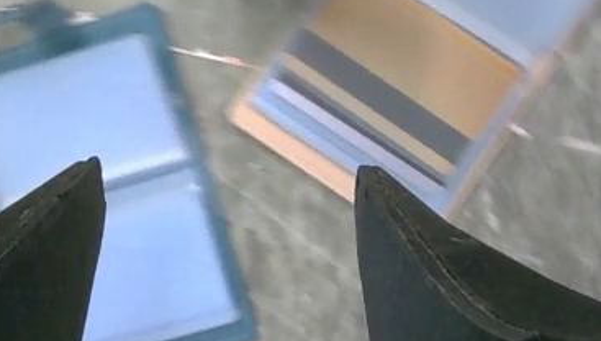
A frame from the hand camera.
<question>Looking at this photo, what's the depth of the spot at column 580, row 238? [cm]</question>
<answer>32.0 cm.</answer>
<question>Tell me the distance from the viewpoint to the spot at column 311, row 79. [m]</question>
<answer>About 0.307 m from the camera.</answer>
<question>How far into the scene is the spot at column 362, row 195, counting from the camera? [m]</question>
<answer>Roughly 0.141 m.</answer>
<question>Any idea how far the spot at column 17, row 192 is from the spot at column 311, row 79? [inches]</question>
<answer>About 5.6 in.</answer>
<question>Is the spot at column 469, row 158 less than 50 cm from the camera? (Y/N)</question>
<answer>Y</answer>
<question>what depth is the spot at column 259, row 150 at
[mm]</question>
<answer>I'd estimate 321 mm.</answer>
